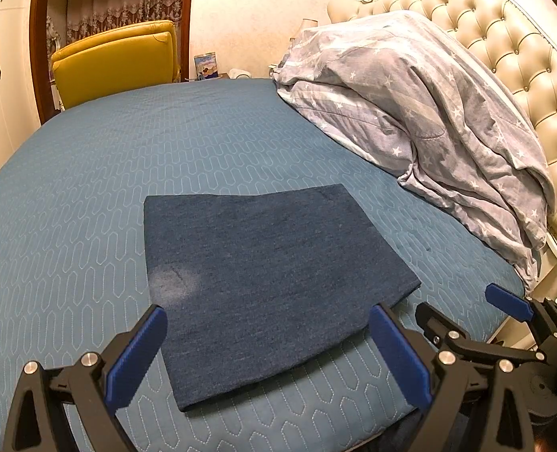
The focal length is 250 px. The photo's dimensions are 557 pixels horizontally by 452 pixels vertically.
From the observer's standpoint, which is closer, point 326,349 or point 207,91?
point 326,349

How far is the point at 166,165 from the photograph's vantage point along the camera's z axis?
0.514 meters

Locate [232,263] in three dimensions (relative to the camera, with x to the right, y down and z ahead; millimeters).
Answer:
(-57, 46, 296)

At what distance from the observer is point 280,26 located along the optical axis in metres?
1.835

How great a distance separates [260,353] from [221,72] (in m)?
2.463

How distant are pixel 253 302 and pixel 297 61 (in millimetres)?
1248

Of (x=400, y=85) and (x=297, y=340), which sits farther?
(x=400, y=85)

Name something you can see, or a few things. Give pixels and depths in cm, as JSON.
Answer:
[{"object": "folded pants", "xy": [266, 279], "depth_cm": 28.8}, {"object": "bed", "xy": [70, 215], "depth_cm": 35.1}]

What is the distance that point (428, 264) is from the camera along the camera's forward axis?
387 mm

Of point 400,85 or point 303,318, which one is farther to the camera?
point 400,85

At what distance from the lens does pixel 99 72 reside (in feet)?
3.324

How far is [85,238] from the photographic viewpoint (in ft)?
1.054

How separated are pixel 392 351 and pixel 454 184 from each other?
0.598 meters

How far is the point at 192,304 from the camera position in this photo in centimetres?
24.6

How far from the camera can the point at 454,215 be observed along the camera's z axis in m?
0.522

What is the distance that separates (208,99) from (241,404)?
3.732 feet

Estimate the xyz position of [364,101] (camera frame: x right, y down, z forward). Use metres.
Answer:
(0.258, -0.370, 0.629)

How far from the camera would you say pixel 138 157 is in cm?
53.1
